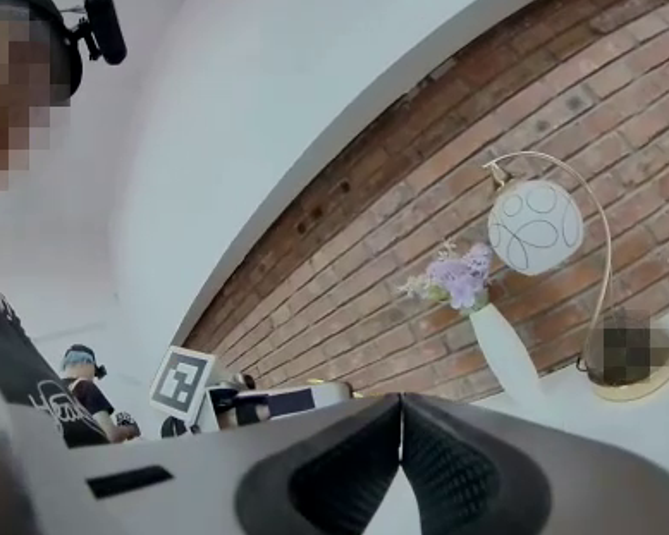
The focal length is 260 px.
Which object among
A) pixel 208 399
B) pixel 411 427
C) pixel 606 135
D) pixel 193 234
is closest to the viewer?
pixel 411 427

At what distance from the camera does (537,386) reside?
0.345 meters

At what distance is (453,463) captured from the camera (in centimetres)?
6.4

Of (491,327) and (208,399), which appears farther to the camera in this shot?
(491,327)

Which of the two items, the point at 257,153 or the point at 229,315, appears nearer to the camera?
the point at 257,153

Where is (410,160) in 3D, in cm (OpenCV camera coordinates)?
(16.7, -24.9, 55.6)

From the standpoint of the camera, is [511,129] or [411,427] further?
[511,129]

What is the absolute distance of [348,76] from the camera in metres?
0.469

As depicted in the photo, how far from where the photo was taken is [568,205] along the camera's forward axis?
232 millimetres

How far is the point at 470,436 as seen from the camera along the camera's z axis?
0.062 metres

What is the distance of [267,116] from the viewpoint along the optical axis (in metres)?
0.626

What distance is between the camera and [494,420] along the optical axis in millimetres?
68

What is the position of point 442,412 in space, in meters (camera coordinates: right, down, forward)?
(0.037, 0.053, 0.080)

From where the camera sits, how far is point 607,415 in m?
0.206

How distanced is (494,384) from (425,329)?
0.683 ft

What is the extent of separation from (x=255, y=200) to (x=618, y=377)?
33.11 inches

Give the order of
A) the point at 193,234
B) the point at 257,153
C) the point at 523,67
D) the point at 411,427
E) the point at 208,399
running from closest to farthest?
the point at 411,427, the point at 208,399, the point at 523,67, the point at 257,153, the point at 193,234

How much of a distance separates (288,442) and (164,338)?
170.9 cm

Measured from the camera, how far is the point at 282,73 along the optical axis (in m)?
0.581

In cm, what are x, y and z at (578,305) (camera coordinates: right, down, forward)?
(46.4, 7.7, 35.8)

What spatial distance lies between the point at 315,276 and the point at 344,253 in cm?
13.1

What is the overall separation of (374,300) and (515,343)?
0.365m

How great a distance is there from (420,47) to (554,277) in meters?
0.522
